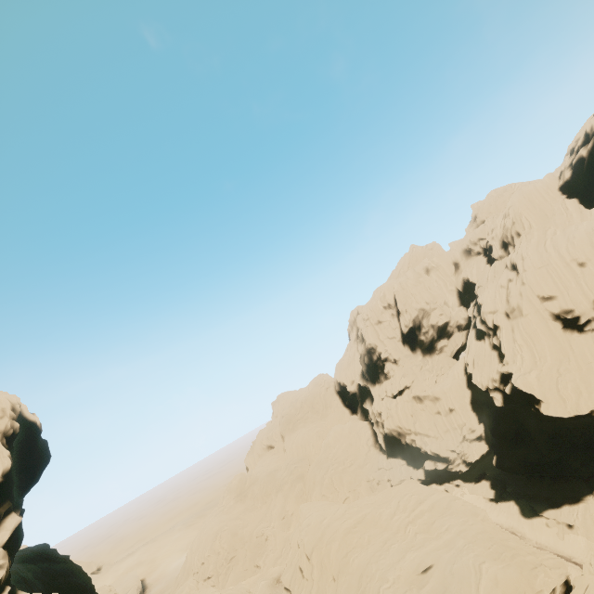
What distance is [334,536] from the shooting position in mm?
38375

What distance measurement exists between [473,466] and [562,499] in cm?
1343

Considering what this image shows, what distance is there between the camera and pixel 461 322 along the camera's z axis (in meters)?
66.6

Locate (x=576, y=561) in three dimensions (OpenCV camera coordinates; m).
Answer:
(35.33, 33.46, 37.50)

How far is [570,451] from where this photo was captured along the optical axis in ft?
134

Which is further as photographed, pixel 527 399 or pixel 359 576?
pixel 527 399

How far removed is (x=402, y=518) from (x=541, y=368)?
2733 cm

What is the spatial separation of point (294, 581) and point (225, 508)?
36.9 meters

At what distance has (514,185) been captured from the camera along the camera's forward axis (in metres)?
70.8

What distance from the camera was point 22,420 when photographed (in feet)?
104

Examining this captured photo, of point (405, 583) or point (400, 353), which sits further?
point (400, 353)

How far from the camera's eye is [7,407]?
27.6 metres

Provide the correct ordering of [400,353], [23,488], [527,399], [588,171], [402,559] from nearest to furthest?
[23,488]
[402,559]
[527,399]
[588,171]
[400,353]

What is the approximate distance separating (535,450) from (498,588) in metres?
22.3

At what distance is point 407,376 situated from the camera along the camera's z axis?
2496 inches

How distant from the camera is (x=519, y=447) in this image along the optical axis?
46.9m

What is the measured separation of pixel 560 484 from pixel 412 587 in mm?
30215

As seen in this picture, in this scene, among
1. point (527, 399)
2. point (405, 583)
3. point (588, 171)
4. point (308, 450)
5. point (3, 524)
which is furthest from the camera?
point (308, 450)

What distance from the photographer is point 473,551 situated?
3272cm

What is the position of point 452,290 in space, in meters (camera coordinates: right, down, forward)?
(37.56, -1.68, 71.75)

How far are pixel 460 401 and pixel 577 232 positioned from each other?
106ft

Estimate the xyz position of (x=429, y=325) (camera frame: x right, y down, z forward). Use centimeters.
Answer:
(2925, 626, 6569)

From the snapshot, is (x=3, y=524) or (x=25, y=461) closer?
(x=3, y=524)
